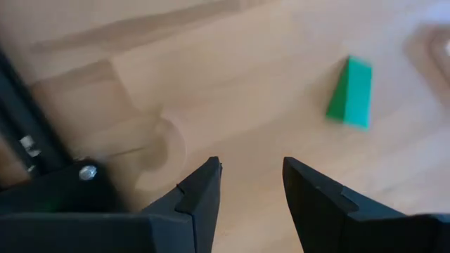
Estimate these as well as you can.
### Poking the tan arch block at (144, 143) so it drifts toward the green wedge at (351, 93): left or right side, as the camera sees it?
left

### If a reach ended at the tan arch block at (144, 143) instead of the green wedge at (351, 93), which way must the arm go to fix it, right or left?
right

